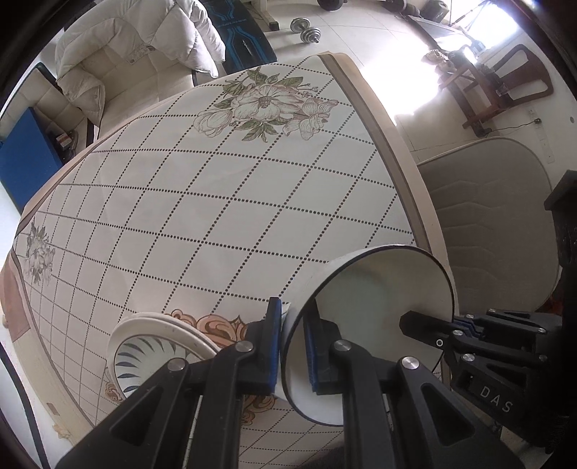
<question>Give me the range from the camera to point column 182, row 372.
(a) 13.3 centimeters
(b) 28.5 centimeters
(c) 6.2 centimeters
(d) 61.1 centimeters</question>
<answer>c</answer>
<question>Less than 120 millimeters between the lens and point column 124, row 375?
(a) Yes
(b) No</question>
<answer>b</answer>
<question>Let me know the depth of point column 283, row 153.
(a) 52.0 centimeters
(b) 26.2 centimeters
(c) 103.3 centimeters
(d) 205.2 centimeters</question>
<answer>b</answer>
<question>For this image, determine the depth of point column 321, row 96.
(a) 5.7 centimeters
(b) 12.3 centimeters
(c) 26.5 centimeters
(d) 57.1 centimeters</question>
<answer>c</answer>
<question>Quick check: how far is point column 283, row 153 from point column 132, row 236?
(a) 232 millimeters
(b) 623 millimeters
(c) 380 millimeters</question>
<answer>a</answer>
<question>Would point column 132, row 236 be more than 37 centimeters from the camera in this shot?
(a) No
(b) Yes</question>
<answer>a</answer>
